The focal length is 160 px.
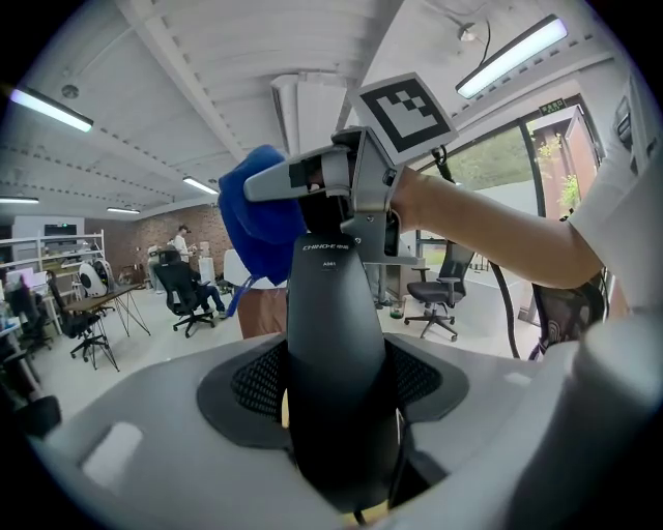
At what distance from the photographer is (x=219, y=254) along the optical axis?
374.0 cm

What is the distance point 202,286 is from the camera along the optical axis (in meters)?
1.745

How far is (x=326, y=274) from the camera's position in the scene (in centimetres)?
11.2

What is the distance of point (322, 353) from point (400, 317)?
227.1 centimetres

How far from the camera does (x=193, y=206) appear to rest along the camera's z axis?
3.432 metres

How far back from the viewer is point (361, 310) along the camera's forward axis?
0.341ft

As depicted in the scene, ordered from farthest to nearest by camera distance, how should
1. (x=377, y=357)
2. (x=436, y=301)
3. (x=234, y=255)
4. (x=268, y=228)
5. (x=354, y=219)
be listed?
(x=436, y=301)
(x=234, y=255)
(x=268, y=228)
(x=354, y=219)
(x=377, y=357)

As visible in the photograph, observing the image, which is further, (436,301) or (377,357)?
(436,301)

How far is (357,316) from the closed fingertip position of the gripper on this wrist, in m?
0.019

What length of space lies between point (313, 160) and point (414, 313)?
245.5cm

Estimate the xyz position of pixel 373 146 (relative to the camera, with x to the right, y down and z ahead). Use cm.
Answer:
(2.4, -7.1, 8.4)

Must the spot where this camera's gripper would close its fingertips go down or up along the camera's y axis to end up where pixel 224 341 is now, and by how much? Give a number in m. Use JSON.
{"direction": "down", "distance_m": 0.909}

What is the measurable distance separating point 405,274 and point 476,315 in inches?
42.57

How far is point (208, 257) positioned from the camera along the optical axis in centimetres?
364.1

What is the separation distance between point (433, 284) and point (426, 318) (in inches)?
16.42

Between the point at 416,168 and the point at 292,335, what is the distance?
4081mm

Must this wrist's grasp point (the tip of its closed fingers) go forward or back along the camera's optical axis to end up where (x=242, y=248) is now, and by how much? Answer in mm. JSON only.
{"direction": "forward", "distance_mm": 36}

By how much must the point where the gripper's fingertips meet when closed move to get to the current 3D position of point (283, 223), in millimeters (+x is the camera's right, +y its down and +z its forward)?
(-58, -90, 37)

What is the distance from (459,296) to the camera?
133.1 cm

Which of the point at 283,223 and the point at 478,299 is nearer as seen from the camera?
the point at 283,223

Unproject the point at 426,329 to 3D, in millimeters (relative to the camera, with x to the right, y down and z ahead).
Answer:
(1044, 795, 1547)

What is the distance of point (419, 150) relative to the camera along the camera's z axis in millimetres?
79

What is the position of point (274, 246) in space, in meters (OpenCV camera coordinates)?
(-0.062, -0.014, 0.153)

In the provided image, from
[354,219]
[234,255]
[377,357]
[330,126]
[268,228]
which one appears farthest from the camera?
[330,126]

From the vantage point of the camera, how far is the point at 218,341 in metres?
1.492

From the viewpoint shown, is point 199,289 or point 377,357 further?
point 199,289

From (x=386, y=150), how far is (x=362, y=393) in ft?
0.487
